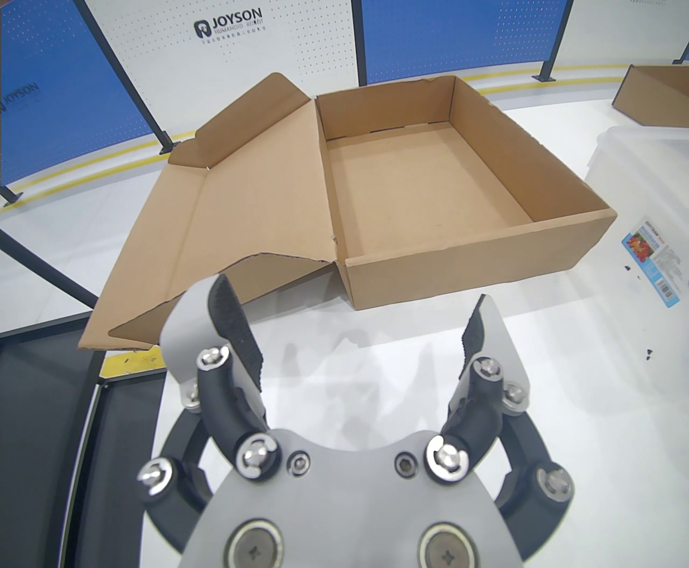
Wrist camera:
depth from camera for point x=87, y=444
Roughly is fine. Its depth is about 51 cm.
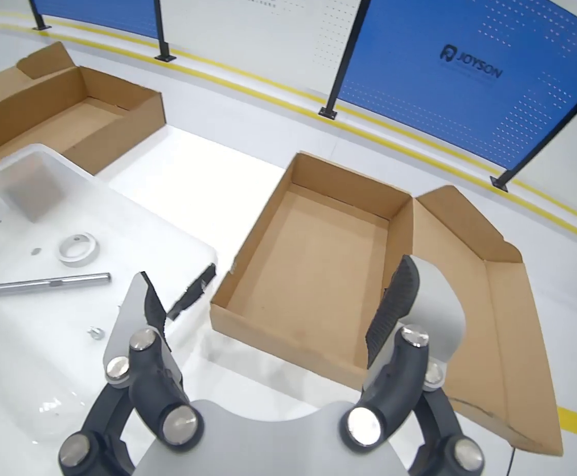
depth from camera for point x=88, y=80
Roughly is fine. Its depth is about 50 cm.
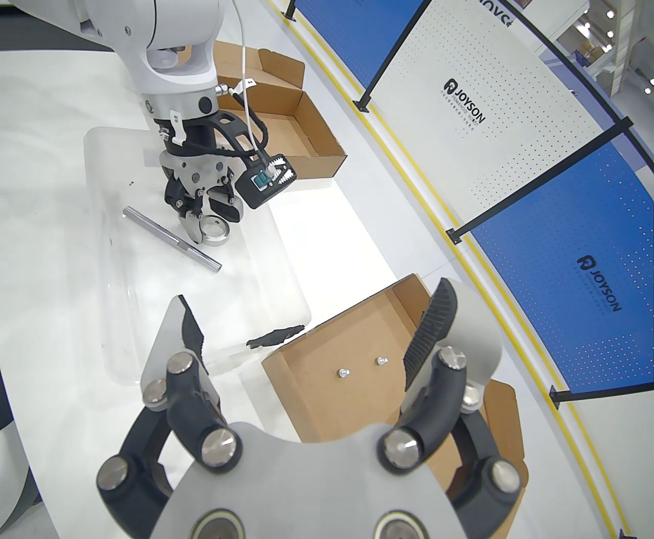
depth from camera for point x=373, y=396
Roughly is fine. Its depth is about 39 cm.
